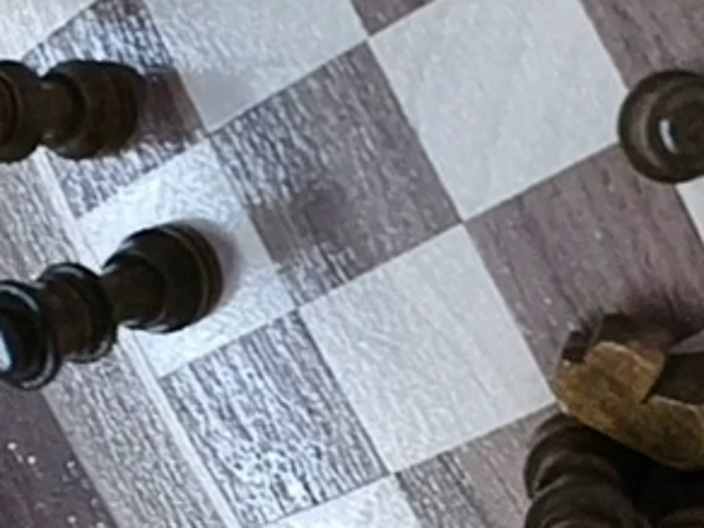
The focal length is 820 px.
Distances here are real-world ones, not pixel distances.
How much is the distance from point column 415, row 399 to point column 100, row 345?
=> about 1.9 inches
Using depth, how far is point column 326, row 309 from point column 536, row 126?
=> about 1.7 inches
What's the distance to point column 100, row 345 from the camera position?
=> about 4.0 inches
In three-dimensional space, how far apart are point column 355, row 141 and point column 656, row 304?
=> about 2.0 inches
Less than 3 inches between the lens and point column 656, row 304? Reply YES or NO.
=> NO
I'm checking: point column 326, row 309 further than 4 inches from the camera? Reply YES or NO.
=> YES
